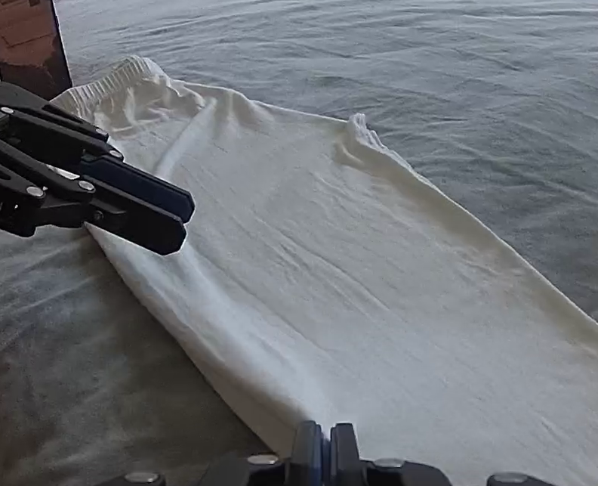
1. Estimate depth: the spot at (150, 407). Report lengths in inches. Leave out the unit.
8.7
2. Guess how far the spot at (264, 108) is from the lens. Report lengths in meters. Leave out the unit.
0.413
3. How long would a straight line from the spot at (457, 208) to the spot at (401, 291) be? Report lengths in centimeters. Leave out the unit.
6.4
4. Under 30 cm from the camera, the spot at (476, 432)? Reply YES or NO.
YES
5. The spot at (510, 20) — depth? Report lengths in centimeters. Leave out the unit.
58.5
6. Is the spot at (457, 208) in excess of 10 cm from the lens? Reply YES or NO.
YES
